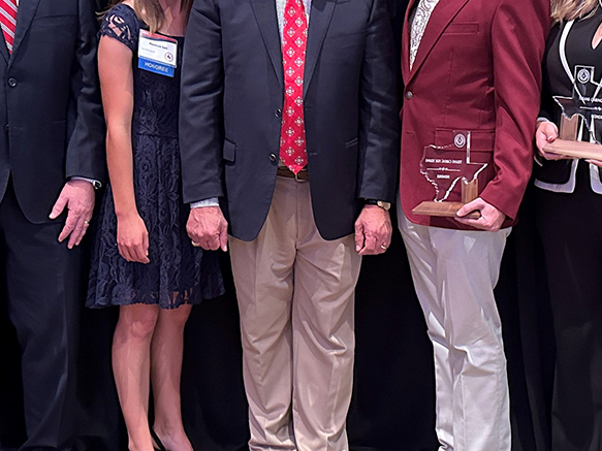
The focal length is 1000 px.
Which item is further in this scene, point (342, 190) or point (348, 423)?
point (348, 423)

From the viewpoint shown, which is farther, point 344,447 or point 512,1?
point 344,447

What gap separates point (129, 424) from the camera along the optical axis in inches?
126

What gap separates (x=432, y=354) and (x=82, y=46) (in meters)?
1.52

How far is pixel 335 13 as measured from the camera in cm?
282

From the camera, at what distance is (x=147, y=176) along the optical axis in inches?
118

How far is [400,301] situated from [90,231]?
105cm

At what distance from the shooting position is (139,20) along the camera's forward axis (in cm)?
295

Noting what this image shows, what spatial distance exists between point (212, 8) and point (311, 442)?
134 cm

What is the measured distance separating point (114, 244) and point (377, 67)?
0.95 m

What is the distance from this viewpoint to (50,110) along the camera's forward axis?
2926mm

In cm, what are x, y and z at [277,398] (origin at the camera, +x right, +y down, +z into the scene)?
(-7, 54, 314)

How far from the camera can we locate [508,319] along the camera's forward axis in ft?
10.8

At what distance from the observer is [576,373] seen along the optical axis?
2845 millimetres

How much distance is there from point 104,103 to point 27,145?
9.8 inches

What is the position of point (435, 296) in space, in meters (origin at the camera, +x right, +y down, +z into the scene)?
(0.41, 0.22, 3.02)

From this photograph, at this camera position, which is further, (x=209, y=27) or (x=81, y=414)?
(x=81, y=414)

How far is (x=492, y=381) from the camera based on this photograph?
2.93 metres

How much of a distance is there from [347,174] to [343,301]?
1.32ft

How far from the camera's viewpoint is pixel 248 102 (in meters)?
2.82

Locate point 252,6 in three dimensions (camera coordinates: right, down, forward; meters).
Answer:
(-0.14, -0.62, 2.82)
